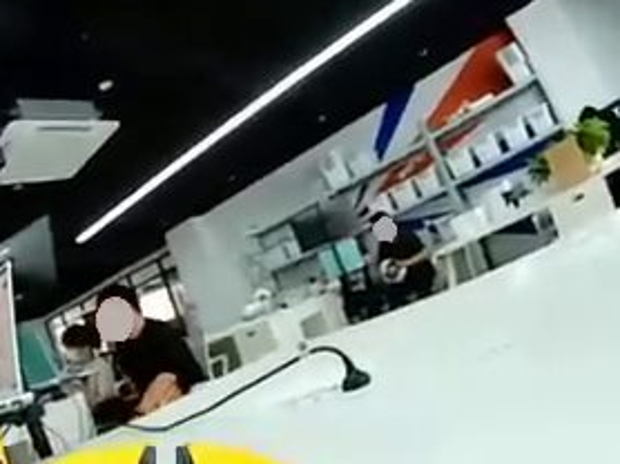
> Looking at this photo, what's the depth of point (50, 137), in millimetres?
2966
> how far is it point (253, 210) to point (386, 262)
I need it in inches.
84.1
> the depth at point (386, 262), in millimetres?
4402
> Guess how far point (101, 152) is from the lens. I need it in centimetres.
393.9
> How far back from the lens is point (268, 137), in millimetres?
5175
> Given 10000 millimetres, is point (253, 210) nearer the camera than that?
Yep
